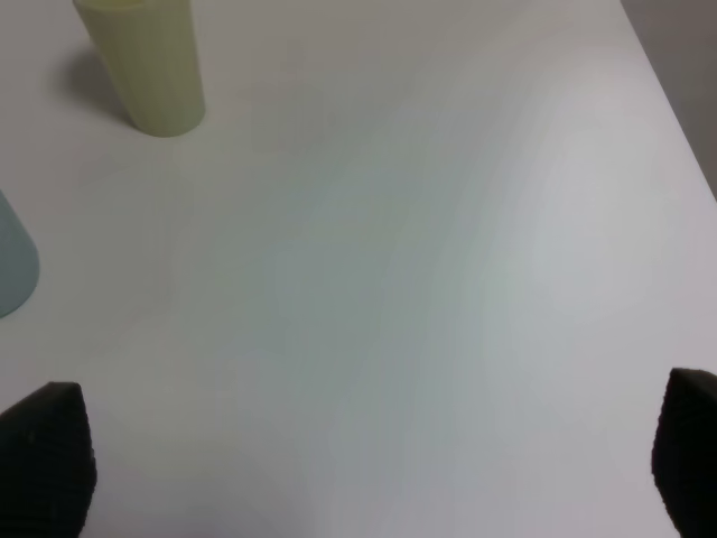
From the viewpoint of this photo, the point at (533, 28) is 60.5cm away.
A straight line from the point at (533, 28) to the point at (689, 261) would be 26.4cm long.
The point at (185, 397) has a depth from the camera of 37.0cm.
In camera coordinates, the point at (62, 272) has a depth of 41.4cm.
